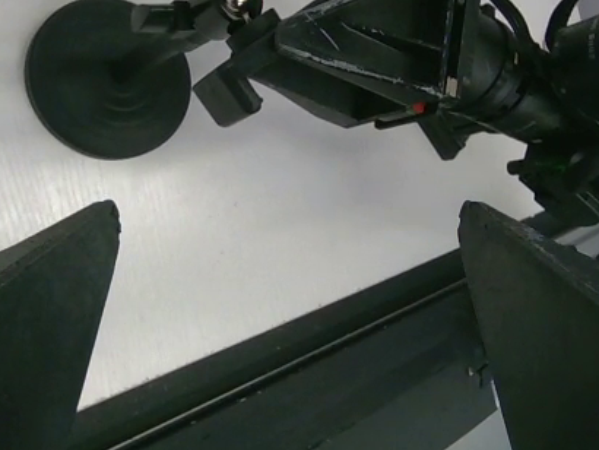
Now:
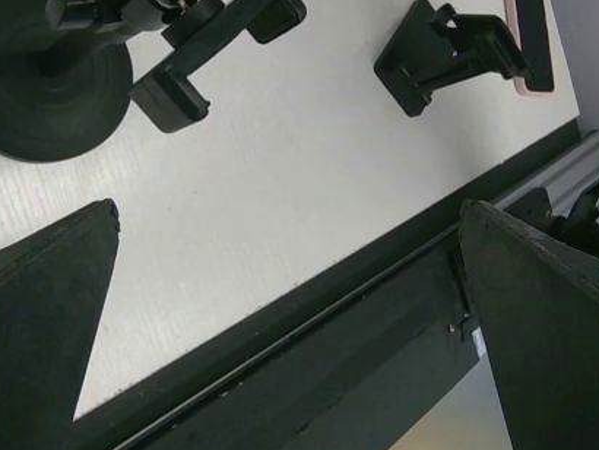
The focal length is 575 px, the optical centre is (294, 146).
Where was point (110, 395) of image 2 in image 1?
[138, 382]
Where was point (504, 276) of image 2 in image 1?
on the gripper
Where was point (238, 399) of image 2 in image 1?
[256, 407]
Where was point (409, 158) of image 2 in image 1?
[441, 199]
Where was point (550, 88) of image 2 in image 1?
hidden
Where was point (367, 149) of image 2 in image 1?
[400, 186]
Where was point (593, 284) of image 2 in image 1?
on the gripper
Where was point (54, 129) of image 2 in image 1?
[118, 130]
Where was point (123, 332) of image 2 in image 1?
[156, 325]
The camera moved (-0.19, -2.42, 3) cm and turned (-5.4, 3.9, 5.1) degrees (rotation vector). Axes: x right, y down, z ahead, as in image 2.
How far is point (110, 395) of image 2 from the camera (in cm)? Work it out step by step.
Same point in image 1: (138, 382)
Lens distortion: small
Without the rotation = (138, 382) rotated by (5.4, -3.9, -5.1) degrees = (120, 339)
Parallax in y = 339 - 395 = -56 px
Pixels from centre = 339 - 146 = 193 px
Depth = (focal length × move down - pixels from centre × move ahead) / parallax = (575 × (-2.42) - 193 × 3) / (-56) = (-1391.5 - 579) / (-56) = -1970.5 / (-56) = 35.2 cm
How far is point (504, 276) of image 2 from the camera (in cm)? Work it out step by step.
Same point in image 1: it moves with the camera, so can't triangulate
Estimated depth ≈ 11.7 cm
